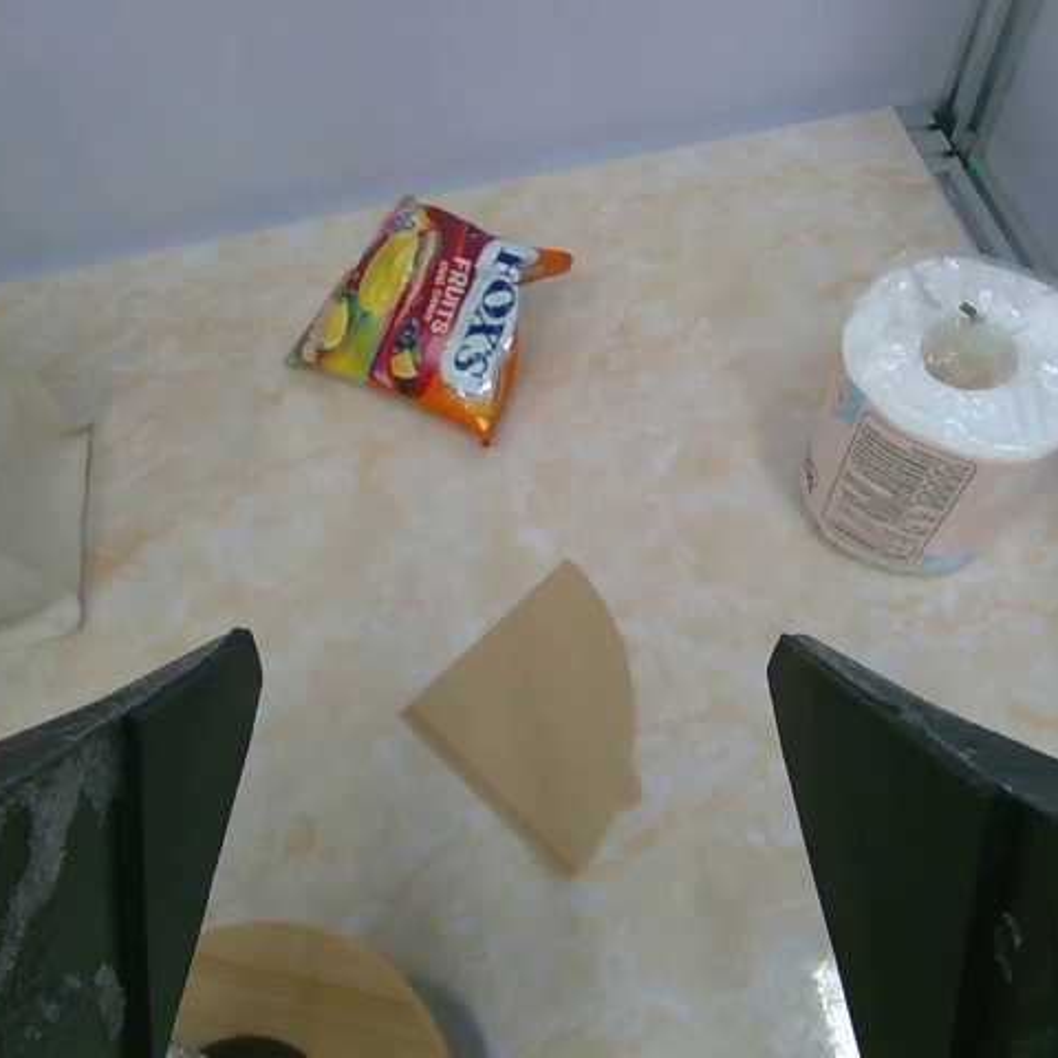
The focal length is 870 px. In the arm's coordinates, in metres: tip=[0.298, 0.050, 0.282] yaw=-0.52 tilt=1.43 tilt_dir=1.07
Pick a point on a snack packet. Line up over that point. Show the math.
Snack packet: at (415, 325)
Going straight down, the gripper lands at: (607, 906)
Gap right in the image ~ -0.092 m
Gap up in the image ~ 0.303 m
Image right, in the arm's axes = (cos(yaw), sin(yaw)) = (cos(-0.52), sin(-0.52)) = (0.868, -0.497)
Image up, in the arm's axes = (-sin(yaw), cos(yaw)) = (0.497, 0.868)
Move = gap right * image right + gap up * image up = -0.092 * (0.868, -0.497) + 0.303 * (0.497, 0.868) = (0.071, 0.309) m
New position = tip + move = (0.298, 0.050) + (0.071, 0.309) = (0.369, 0.359) m
Length of the move = sqrt(0.071**2 + 0.309**2) = 0.317 m
Already lined up (within 0.02 m)? 0.317 >= 0.02, so no
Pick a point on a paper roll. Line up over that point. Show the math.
Paper roll: at (973, 373)
Going straight down, the gripper lands at: (607, 906)
Gap right in the image ~ 0.168 m
Gap up in the image ~ 0.186 m
Image right, in the arm's axes = (cos(yaw), sin(yaw)) = (cos(-0.52), sin(-0.52)) = (0.868, -0.497)
Image up, in the arm's axes = (-sin(yaw), cos(yaw)) = (0.497, 0.868)
Move = gap right * image right + gap up * image up = 0.168 * (0.868, -0.497) + 0.186 * (0.497, 0.868) = (0.238, 0.078) m
New position = tip + move = (0.298, 0.050) + (0.238, 0.078) = (0.536, 0.128) m
Length of the move = sqrt(0.238**2 + 0.078**2) = 0.250 m
Already lined up (within 0.02 m)? 0.250 >= 0.02, so no
